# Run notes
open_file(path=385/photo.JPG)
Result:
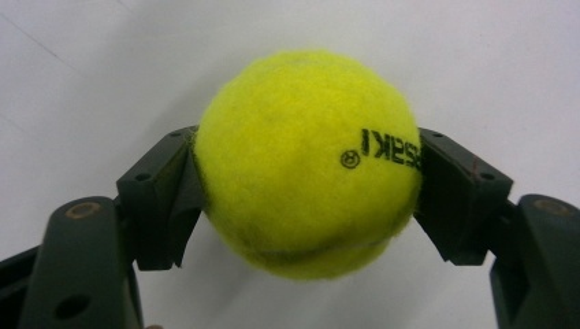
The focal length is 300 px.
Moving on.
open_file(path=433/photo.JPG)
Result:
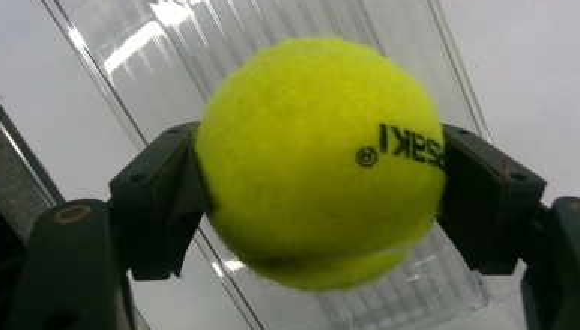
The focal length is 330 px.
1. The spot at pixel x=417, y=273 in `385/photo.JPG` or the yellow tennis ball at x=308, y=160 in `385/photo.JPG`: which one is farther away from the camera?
The spot at pixel x=417, y=273 in `385/photo.JPG`
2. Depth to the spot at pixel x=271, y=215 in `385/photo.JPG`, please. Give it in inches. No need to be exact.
~3 in
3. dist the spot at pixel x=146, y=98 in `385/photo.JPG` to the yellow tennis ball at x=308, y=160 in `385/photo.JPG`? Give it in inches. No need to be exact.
~3 in
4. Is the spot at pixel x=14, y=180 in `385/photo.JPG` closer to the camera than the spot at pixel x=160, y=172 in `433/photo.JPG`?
No
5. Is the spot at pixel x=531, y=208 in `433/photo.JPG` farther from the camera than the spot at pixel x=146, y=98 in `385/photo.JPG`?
No
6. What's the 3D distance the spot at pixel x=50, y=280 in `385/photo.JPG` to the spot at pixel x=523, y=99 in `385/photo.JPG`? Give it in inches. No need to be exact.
~7 in
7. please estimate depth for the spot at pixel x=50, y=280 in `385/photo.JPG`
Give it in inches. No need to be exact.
~2 in
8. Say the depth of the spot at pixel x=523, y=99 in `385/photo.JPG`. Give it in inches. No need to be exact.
~5 in
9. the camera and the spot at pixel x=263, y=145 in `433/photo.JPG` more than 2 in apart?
Yes
